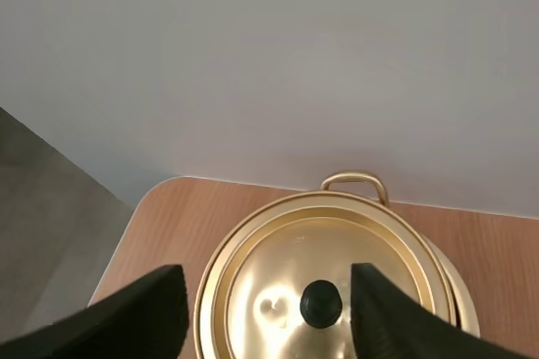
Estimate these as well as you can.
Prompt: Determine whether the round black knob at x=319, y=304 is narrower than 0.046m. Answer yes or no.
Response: Yes

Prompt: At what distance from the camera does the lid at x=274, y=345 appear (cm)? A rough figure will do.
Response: 24cm

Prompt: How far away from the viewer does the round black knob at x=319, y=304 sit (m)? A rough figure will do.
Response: 0.24m

